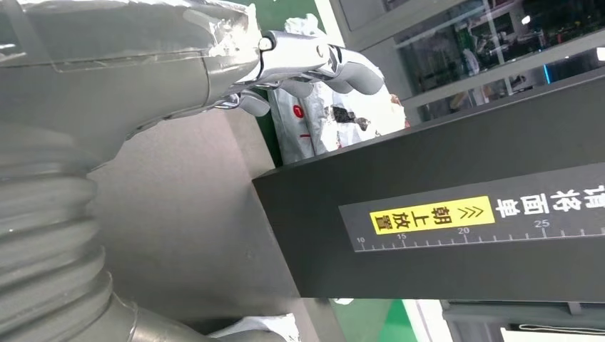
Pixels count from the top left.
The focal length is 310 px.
**From where the camera sits, does pixel (222,174) lie nearer than pixel (496,286)?**
No.

**Depth estimate for pixel (314,240), please.**
Around 12.2 inches.

**Estimate the distance from the camera to pixel (339,172).**
Around 10.7 inches.

**distance camera pixel (207,296)**
Around 10.2 inches.

**Is pixel (307,174) at less than 8 inches from the camera?**
No.

**Judging from the image, how far is pixel (496,286) from pixel (307,174)?**
Around 6.9 inches.

**At what distance from the camera does pixel (346,176) appear?**
Around 10.6 inches.

